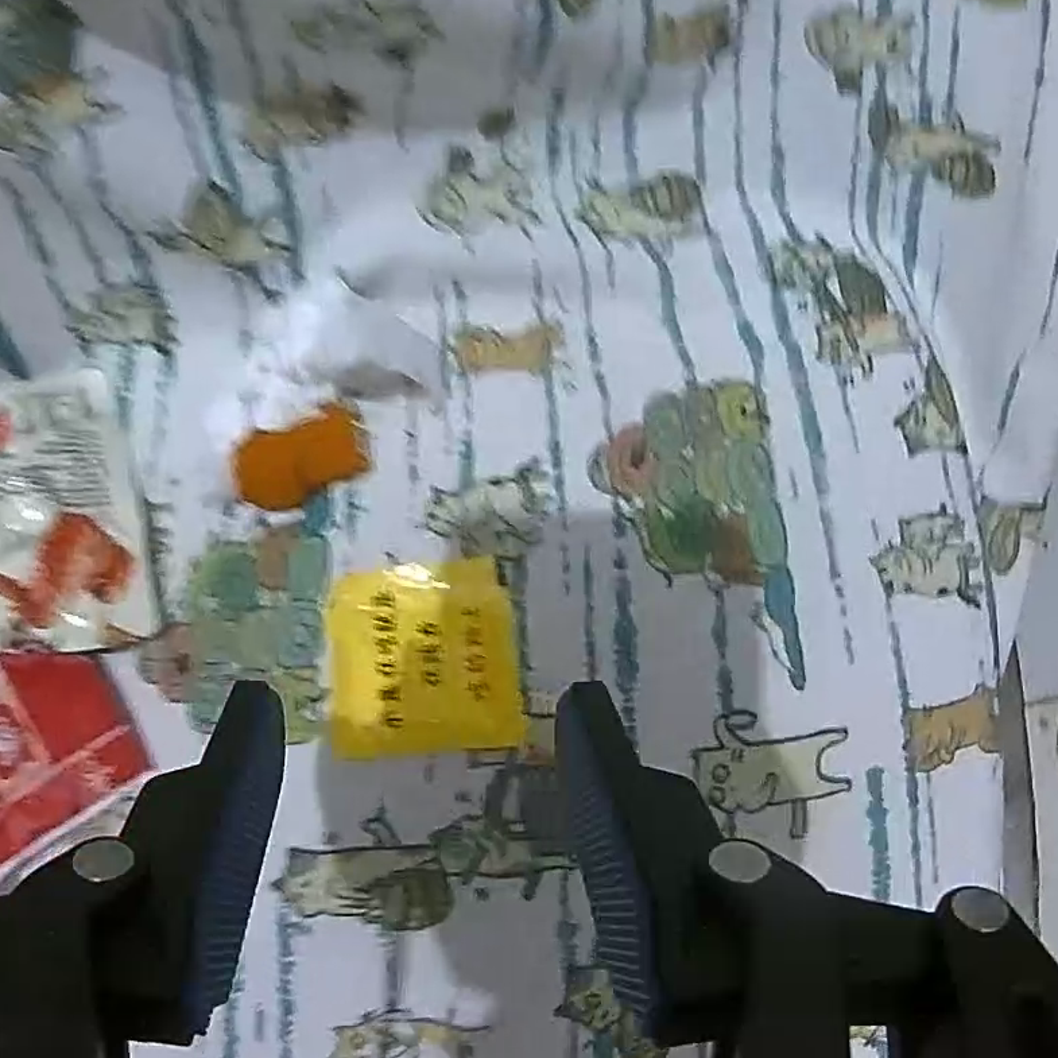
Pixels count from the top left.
**Question:** Which image half, right or left, should the arm drop a lid in so it is on the other side from the orange scrap at x=286, y=465?
**Answer:** Right.

**Question:** A hand reaching in from which edge of the photo is more likely to knock the orange scrap at x=286, y=465, left or right?
**Answer:** Left.

